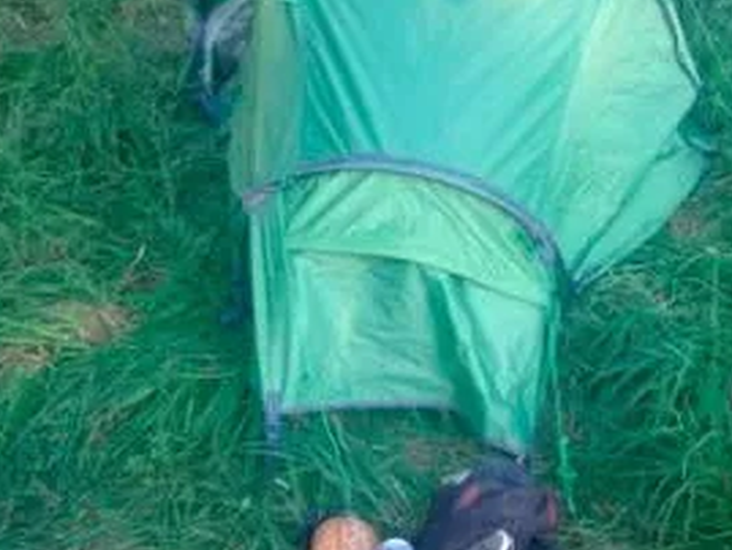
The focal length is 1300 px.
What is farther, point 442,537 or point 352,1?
point 352,1

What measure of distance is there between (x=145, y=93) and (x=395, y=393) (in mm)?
1767

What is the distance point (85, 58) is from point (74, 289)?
48.9 inches

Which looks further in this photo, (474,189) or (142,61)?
(142,61)

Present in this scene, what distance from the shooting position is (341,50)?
12.2ft

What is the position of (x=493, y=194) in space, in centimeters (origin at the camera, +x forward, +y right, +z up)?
(345, 34, 21)

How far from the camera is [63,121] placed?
446 centimetres

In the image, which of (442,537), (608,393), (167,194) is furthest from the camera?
(167,194)

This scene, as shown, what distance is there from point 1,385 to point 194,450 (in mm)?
564

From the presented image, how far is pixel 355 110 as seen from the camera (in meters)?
3.56

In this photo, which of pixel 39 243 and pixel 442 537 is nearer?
pixel 442 537

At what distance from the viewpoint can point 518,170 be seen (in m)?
3.61

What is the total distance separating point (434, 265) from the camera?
336 cm

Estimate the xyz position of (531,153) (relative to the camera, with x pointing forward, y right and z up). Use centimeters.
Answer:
(367, 47, 34)

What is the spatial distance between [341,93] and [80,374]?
3.41 feet

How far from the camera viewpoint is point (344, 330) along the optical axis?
3446 millimetres

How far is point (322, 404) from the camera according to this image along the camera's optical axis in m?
3.41

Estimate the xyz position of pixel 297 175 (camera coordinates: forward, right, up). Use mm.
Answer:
(3488, -181, 266)

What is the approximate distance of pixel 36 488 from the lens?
3271 mm

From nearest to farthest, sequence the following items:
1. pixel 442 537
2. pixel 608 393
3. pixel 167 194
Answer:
pixel 442 537 < pixel 608 393 < pixel 167 194

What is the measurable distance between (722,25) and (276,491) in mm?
2615

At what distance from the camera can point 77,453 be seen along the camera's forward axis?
337 cm

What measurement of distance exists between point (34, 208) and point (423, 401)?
56.8 inches
